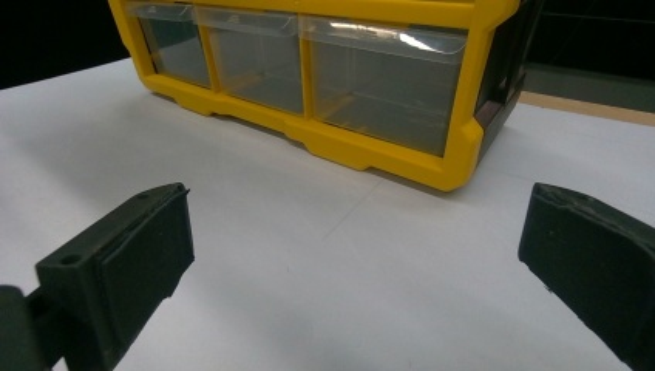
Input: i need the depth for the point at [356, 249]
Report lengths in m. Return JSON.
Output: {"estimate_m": 0.199}
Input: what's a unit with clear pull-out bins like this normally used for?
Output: Storing and sorting small parts
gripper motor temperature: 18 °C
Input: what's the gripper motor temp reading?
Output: 18 °C
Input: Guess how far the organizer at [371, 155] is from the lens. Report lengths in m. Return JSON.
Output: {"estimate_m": 0.248}
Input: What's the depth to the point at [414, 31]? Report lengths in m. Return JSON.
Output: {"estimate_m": 0.191}
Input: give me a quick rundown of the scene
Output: A yellow-framed organizer with three clear drawers in view sits on a white surface, cut off by the top of the frame. The dark gripper fingers are open at the lower left and right, with nothing between them. The background behind the table is mostly dark.
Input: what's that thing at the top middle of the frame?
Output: It's a yellow-framed storage organizer with clear drawers.
